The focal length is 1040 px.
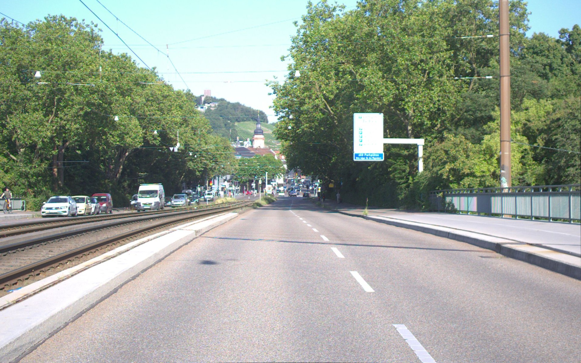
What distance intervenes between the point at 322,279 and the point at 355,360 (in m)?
6.59

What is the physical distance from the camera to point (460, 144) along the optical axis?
5846 centimetres

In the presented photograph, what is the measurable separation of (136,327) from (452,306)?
391 cm

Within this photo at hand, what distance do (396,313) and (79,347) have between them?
12.7 ft

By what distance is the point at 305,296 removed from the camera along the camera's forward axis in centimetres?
1280

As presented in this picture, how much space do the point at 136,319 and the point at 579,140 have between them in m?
43.2

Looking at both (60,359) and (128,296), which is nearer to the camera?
(60,359)

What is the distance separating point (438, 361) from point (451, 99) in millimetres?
68690

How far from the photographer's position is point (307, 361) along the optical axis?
8260mm

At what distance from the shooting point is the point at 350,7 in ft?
240

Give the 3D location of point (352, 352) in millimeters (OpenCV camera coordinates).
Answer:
(535, 1456, 8701)

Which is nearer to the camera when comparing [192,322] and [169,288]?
[192,322]

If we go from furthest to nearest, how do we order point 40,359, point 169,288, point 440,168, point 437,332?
point 440,168 > point 169,288 > point 437,332 > point 40,359

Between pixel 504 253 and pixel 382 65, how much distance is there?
50.1 m

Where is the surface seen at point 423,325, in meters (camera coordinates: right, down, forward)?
(1.35, 1.47, 10.35)

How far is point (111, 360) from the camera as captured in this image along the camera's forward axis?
324 inches

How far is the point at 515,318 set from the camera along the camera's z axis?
10.9m

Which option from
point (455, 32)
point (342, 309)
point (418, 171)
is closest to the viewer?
point (342, 309)

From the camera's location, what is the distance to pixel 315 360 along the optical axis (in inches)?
325

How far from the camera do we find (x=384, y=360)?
27.4ft

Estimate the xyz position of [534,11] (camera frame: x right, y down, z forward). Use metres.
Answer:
(16.47, -11.11, 69.52)

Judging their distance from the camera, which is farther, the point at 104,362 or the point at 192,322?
the point at 192,322

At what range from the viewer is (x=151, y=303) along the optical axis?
11.8 metres
